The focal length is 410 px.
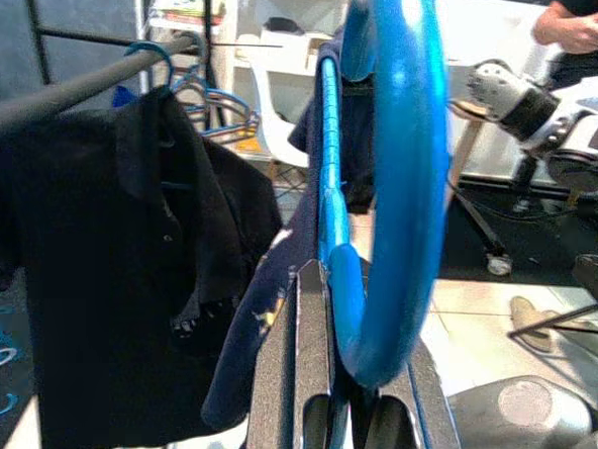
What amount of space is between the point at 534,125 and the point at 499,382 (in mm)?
273

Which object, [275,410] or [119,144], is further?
[119,144]

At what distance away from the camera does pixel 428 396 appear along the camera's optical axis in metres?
0.067

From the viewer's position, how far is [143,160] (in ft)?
1.505

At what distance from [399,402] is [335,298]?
0.021 m

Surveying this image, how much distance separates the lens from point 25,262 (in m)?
0.440

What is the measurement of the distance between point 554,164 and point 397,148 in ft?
1.505

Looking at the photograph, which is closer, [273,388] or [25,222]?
[273,388]

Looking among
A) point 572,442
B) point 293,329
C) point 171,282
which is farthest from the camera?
point 171,282

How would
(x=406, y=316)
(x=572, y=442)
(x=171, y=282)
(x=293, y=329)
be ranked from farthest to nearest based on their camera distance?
(x=171, y=282), (x=572, y=442), (x=293, y=329), (x=406, y=316)

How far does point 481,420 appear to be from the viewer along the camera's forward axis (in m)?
0.412

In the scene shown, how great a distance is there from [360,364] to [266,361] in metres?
0.018

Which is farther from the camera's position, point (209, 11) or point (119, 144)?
point (209, 11)

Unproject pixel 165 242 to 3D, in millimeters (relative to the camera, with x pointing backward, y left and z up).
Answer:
(-498, 161, -21)

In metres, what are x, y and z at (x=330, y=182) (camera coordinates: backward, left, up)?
(-0.122, -0.009, 0.012)

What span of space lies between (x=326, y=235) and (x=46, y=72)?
0.850 m

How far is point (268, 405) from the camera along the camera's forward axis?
0.215 ft

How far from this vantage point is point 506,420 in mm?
397

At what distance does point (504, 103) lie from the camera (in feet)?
1.409

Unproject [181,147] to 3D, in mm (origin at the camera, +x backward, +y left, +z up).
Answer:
(-480, 138, 90)

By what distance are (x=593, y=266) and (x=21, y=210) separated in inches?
49.00

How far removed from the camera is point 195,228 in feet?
1.662

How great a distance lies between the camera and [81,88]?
0.943 ft
